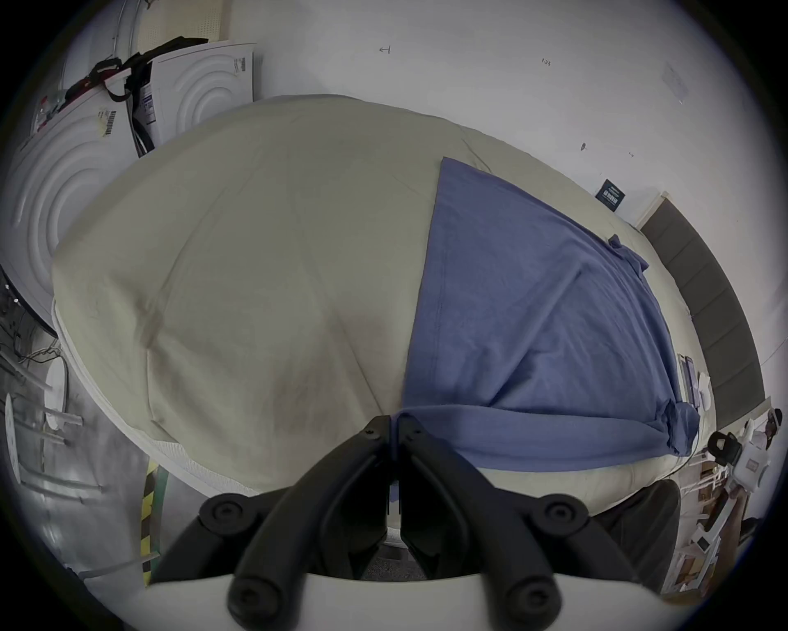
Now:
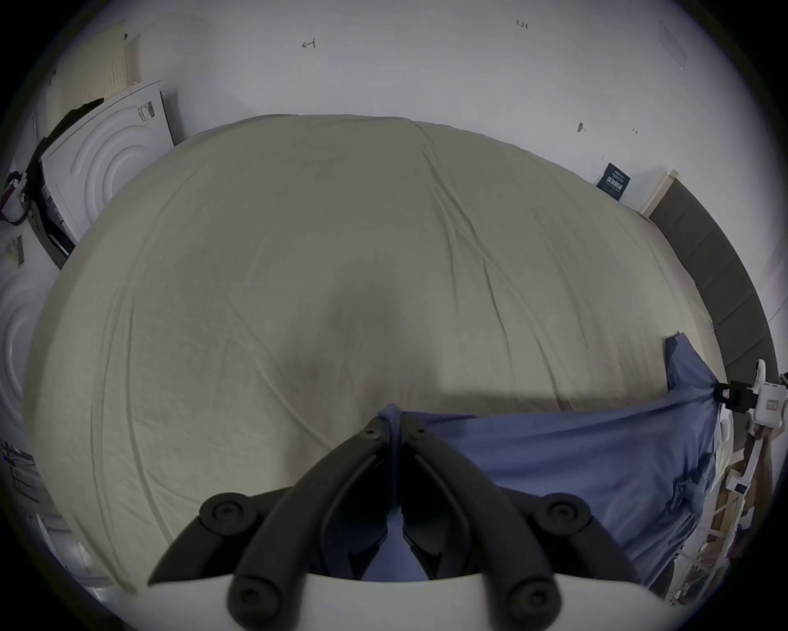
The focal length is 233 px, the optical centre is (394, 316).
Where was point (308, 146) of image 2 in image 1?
[388, 117]
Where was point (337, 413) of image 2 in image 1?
[444, 201]
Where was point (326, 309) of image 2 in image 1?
[431, 173]
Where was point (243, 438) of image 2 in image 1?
[389, 198]
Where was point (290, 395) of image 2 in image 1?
[418, 190]
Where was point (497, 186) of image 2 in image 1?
[513, 164]
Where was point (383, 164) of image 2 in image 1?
[443, 137]
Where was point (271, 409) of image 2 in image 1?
[407, 192]
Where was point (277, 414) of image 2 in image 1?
[411, 194]
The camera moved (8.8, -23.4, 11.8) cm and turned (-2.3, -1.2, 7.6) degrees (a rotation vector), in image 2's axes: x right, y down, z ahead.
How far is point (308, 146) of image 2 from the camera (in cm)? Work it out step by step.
Same point in image 1: (388, 117)
Lens distortion: too large to triangulate
Depth by eye ≈ 35.8 cm
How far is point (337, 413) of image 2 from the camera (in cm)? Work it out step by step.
Same point in image 1: (444, 201)
Lens distortion: too large to triangulate
Depth by eye ≈ 14.8 cm
